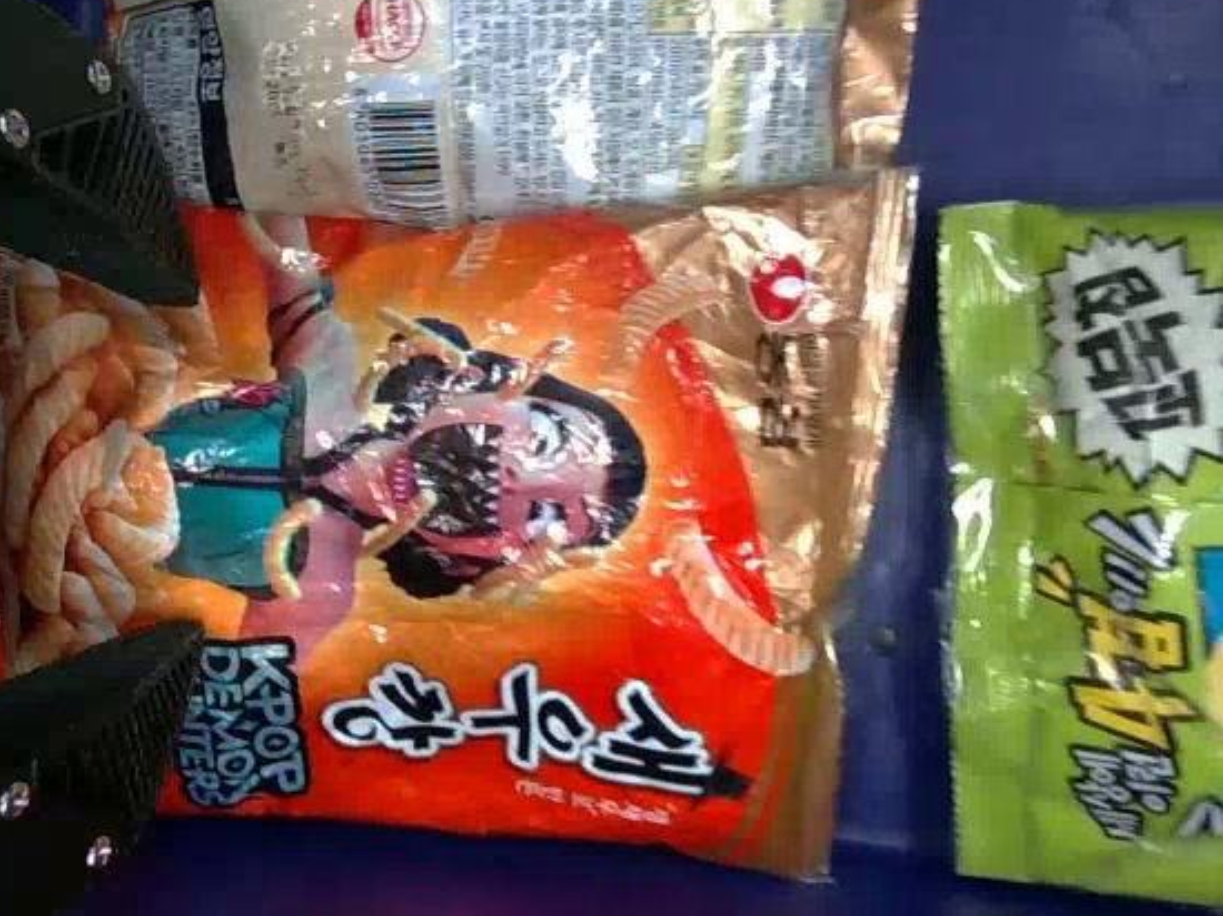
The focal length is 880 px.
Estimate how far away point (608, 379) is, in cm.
18.4
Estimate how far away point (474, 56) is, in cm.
18.5
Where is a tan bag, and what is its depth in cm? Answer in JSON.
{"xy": [557, 101], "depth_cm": 18.7}
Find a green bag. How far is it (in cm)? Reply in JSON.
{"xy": [1081, 554], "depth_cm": 19.8}
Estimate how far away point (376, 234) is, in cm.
19.4
